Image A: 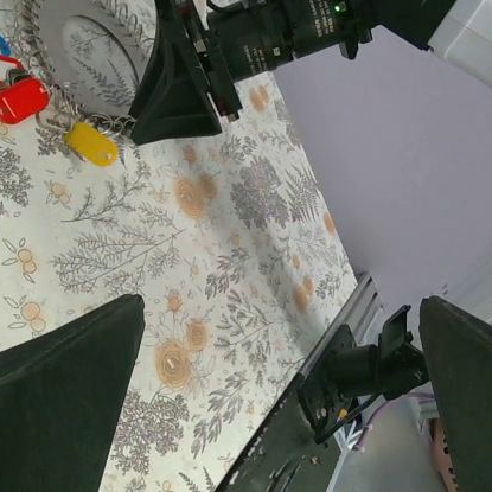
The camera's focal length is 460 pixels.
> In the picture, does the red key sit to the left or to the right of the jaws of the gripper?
left
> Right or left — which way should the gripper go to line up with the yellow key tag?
left
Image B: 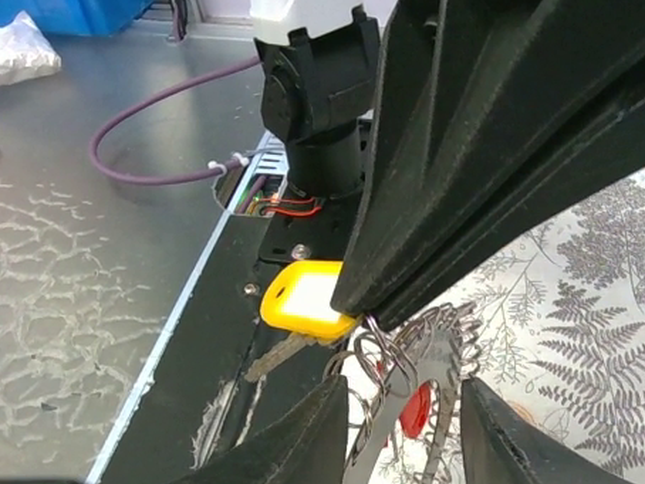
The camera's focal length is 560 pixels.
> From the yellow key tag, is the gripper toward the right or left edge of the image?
right
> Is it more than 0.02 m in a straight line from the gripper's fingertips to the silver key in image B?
Yes.
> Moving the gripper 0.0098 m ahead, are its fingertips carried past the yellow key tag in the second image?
No.
